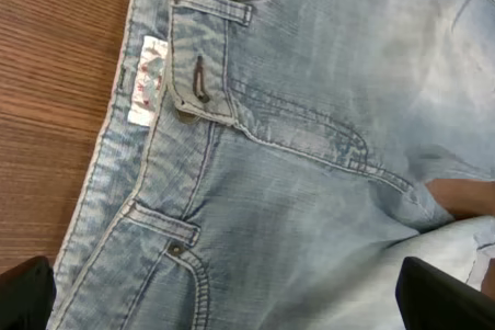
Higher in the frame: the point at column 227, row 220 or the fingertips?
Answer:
The point at column 227, row 220 is higher in the frame.
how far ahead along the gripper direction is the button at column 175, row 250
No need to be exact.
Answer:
11 cm.
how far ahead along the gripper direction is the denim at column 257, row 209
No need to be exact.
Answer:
15 cm.
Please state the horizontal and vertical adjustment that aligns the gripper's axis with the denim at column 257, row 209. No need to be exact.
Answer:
The sideways and vertical offset from the gripper's axis to the denim at column 257, row 209 is 2 cm right and 9 cm down.
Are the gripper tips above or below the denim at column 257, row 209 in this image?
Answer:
The gripper tips appear below the denim at column 257, row 209 in the image.
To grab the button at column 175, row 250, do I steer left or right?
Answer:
Going by the photo, left.
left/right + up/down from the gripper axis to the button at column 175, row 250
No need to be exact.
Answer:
Move the gripper 3 cm left and 9 cm down.
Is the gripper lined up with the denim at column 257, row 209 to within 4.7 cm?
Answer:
No
